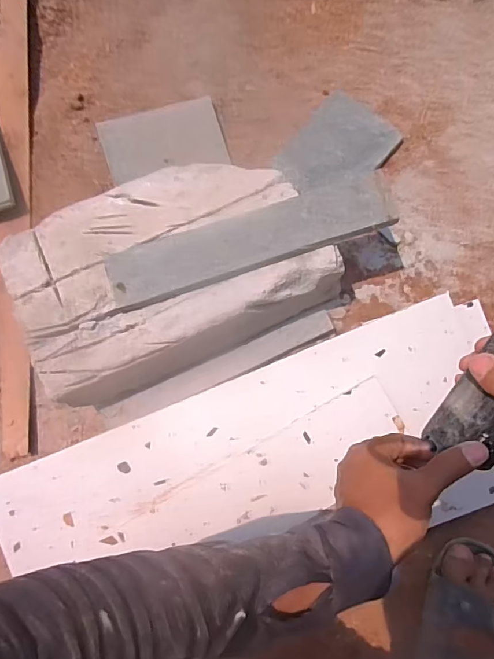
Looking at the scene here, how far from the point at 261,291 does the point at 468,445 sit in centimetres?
26.0

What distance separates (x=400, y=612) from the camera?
0.48 meters

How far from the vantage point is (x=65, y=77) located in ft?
2.45

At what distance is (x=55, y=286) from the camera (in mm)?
520

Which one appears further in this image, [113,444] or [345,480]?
[113,444]

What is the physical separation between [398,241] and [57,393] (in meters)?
0.45

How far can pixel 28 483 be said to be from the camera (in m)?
0.53

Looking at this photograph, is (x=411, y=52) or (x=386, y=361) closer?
(x=386, y=361)

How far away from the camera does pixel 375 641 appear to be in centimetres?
46.5

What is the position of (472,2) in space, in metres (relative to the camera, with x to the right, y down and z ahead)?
(0.321, -0.451, 0.708)

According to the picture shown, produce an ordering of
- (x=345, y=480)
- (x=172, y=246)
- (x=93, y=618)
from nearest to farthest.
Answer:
(x=93, y=618), (x=345, y=480), (x=172, y=246)

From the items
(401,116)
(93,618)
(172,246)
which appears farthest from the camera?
(401,116)

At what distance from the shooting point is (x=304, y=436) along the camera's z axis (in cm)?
50.6

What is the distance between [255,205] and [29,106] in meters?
0.42

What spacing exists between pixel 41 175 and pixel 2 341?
23.6 centimetres

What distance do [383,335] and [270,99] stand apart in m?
0.37

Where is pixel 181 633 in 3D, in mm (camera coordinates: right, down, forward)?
(-32, 149, 202)

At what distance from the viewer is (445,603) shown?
0.43 m

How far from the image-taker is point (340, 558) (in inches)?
9.31

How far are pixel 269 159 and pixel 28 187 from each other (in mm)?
336

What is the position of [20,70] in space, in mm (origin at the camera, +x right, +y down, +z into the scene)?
(-318, -358, 738)

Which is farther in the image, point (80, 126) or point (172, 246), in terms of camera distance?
point (80, 126)

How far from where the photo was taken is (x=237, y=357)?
55.3 centimetres
